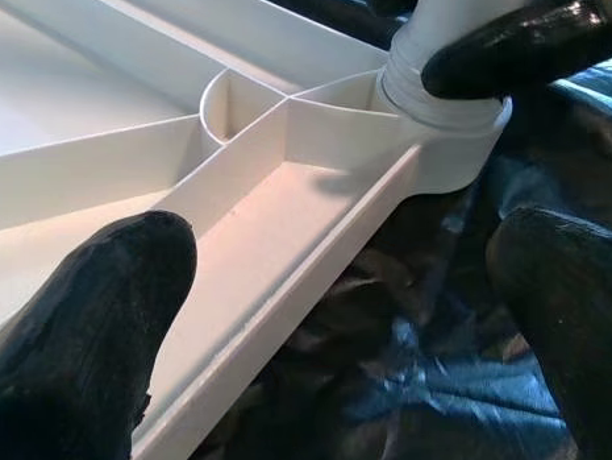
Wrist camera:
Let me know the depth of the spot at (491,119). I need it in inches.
8
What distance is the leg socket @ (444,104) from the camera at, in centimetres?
19
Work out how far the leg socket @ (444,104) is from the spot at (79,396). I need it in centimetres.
16
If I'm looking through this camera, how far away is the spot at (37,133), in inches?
8
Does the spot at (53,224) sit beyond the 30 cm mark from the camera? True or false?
false
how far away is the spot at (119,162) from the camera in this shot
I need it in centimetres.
18
